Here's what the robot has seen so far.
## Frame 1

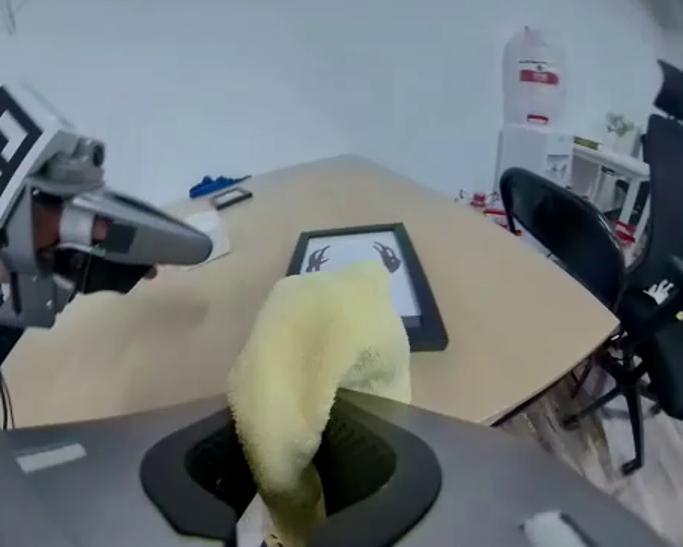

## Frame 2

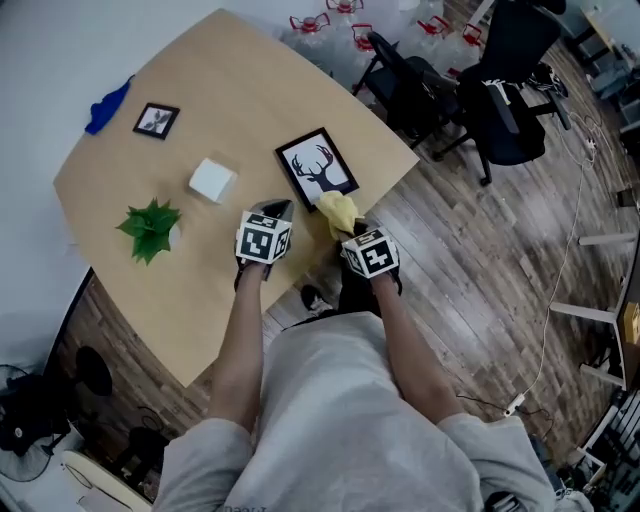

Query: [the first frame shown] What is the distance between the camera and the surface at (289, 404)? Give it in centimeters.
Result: Roughly 7.1 cm
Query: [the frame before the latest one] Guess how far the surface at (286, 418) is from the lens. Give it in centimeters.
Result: Roughly 6.9 cm
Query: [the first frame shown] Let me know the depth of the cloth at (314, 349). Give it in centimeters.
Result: Roughly 8.0 cm
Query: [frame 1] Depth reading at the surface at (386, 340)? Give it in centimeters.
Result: Roughly 9.7 cm
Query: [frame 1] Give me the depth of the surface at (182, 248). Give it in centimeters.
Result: Roughly 13.7 cm
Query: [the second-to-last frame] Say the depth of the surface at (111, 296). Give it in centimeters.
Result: Roughly 28.5 cm
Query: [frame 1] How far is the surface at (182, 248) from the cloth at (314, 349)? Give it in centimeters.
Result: Roughly 12.7 cm
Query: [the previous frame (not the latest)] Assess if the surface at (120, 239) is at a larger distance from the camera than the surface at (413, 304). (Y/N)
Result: N
